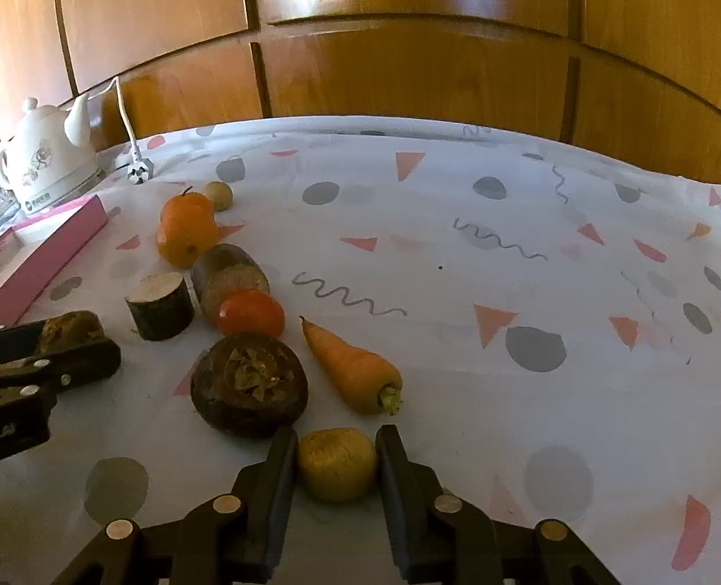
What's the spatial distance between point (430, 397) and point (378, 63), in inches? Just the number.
15.7
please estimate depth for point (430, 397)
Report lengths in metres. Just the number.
0.134
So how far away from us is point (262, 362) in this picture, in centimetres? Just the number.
12.3
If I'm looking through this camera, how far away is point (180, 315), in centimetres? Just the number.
16.2
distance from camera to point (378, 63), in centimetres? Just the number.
37.0
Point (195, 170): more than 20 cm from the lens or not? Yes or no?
yes
